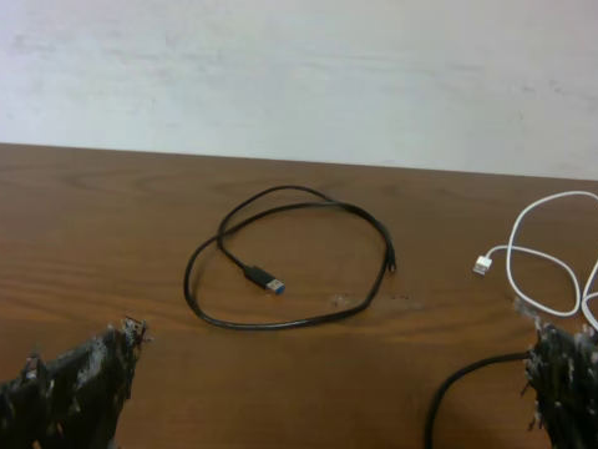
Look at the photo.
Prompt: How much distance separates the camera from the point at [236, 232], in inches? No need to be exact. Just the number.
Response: 18

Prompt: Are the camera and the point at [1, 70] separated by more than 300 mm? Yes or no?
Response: Yes

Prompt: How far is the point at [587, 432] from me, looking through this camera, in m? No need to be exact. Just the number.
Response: 0.07

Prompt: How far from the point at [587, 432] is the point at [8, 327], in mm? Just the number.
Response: 376

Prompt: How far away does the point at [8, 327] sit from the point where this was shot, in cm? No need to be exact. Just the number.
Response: 32

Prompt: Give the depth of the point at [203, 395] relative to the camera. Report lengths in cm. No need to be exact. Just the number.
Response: 27

